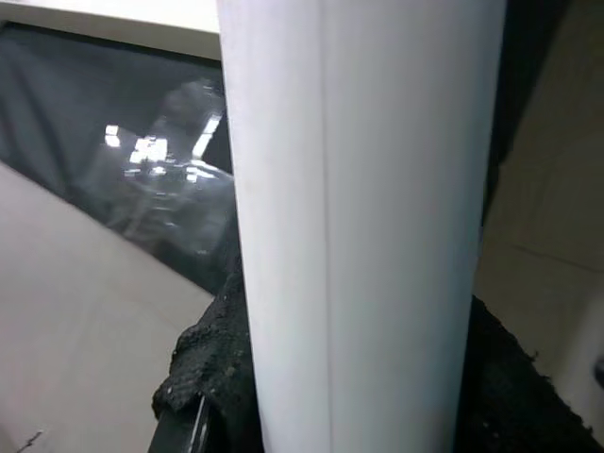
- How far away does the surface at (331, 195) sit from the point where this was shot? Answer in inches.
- 2 in
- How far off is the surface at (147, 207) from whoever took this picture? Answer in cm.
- 32 cm
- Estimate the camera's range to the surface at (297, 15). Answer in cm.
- 5 cm
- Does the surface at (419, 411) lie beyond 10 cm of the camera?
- No
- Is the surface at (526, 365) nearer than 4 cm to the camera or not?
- No
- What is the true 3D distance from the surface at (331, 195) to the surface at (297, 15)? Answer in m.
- 0.02 m
